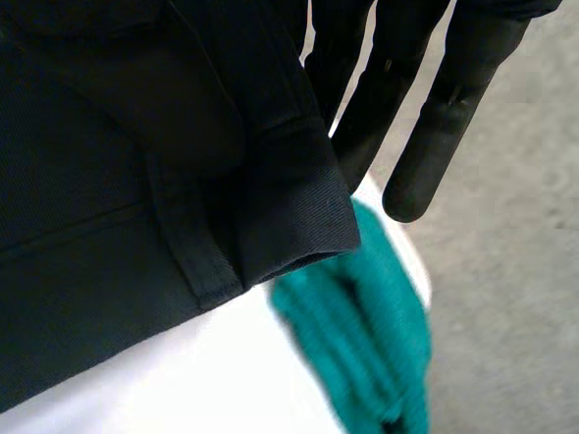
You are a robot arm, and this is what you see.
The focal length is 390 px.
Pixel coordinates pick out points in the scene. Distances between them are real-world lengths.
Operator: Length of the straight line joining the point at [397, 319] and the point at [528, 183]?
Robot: Between the point at [397, 319] and the point at [528, 183], the distance is 42.7 cm.
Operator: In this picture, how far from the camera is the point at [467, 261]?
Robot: The point at [467, 261] appears at a camera distance of 64.0 cm.
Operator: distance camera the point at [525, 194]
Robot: The camera's distance to the point at [525, 194] comes out to 57.2 cm.
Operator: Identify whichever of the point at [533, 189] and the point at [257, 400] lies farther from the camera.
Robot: Of the two, the point at [533, 189] and the point at [257, 400], the farther is the point at [533, 189].
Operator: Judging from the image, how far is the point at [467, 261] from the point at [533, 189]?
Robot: distance from the point at [467, 261] to the point at [533, 189] is roughly 15.1 cm
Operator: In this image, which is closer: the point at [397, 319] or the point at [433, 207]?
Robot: In the comparison between the point at [397, 319] and the point at [433, 207], the closer to the camera is the point at [397, 319].
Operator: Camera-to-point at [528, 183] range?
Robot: The distance from the camera to the point at [528, 183] is 56.6 cm.
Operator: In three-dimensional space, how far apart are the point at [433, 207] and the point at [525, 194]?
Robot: The real-world distance between the point at [433, 207] and the point at [525, 194] is approximately 13.2 cm.
